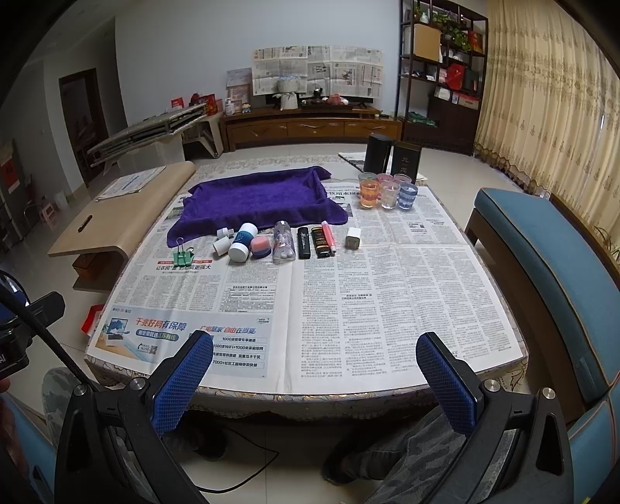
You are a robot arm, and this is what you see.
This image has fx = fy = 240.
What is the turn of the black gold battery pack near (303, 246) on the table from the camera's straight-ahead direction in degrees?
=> 4
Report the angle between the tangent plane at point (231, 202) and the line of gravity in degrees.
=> 90
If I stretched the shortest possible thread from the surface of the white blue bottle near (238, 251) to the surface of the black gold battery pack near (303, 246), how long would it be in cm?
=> 7.8
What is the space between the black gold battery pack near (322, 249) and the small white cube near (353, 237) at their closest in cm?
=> 3.5
